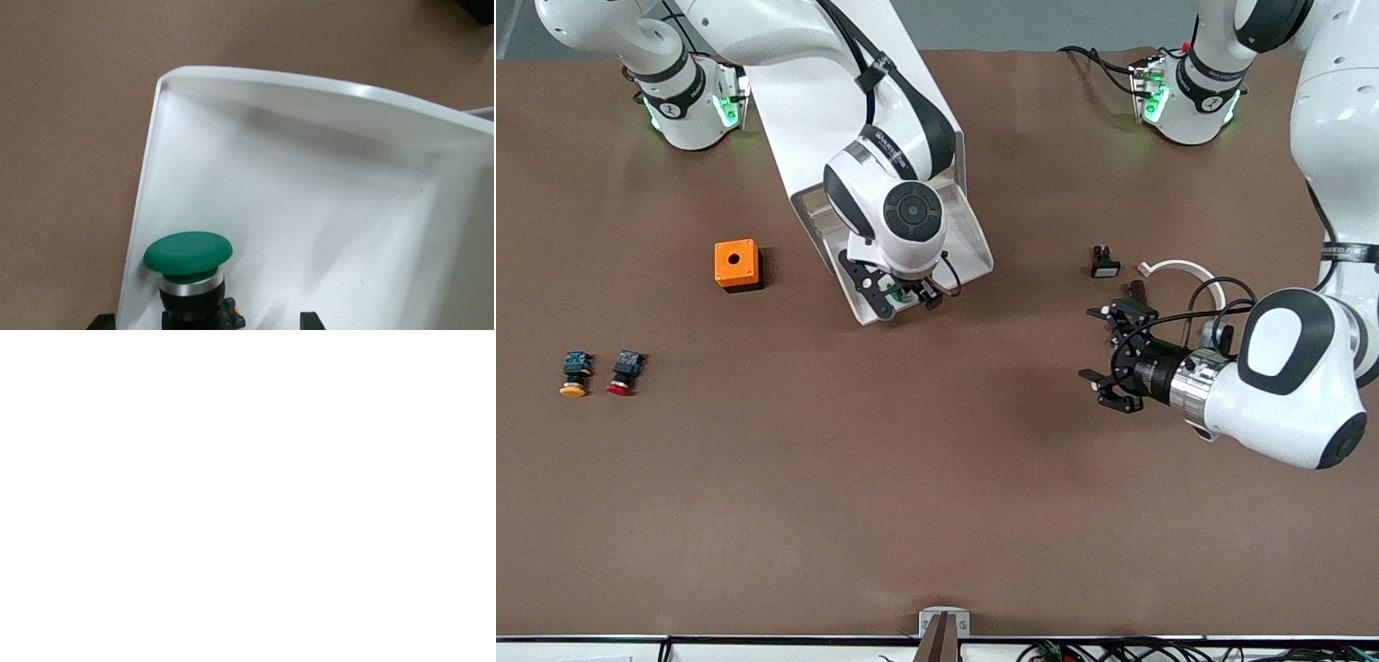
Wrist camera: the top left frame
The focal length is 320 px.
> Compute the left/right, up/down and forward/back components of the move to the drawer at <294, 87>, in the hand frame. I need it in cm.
right by 3.4cm; up by 10.6cm; back by 3.5cm
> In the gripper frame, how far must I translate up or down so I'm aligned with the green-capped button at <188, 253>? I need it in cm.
up by 3.9cm
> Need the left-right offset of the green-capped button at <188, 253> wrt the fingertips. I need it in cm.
left by 0.8cm
